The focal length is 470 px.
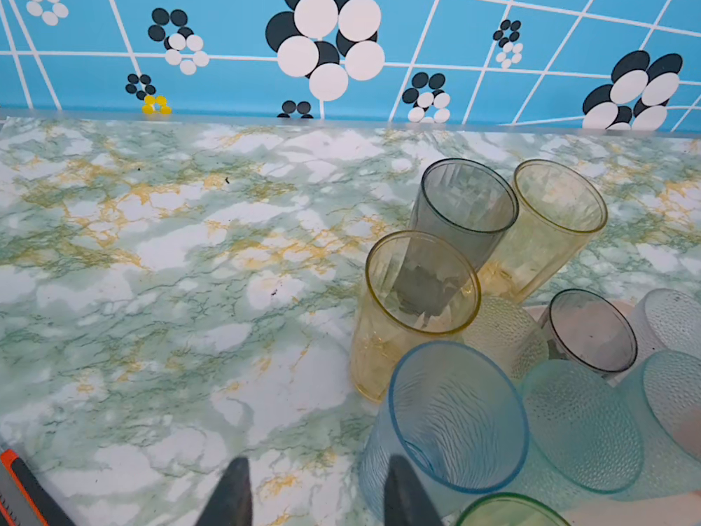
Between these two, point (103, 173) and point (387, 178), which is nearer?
point (103, 173)

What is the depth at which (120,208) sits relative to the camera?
1.629 feet

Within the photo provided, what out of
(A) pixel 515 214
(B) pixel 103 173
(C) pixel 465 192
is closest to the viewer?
(A) pixel 515 214

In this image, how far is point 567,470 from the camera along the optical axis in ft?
1.010

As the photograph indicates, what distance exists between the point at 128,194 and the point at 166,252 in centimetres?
9.2

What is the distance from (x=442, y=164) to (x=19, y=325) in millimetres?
398

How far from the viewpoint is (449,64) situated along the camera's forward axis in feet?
2.148

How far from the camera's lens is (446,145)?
66.1 centimetres

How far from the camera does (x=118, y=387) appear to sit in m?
0.395

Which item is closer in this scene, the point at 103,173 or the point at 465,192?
the point at 465,192

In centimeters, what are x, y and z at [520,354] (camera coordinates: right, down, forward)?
(13.4, 6.5, 39.5)

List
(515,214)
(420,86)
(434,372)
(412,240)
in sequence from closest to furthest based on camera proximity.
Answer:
1. (434,372)
2. (412,240)
3. (515,214)
4. (420,86)

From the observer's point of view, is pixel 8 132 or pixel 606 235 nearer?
pixel 8 132

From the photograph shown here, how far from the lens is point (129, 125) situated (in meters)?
0.572

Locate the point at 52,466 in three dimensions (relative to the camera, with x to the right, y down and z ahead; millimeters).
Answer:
(-224, 140, 354)

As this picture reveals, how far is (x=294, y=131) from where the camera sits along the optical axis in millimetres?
622

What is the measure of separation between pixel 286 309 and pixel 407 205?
8.06 inches

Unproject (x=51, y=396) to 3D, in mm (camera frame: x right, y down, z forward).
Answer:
(-245, 100, 380)

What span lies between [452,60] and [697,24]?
360mm

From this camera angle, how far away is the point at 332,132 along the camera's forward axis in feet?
2.088

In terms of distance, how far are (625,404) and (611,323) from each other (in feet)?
0.361

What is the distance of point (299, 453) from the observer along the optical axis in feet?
1.305

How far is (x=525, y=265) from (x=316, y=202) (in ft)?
0.784
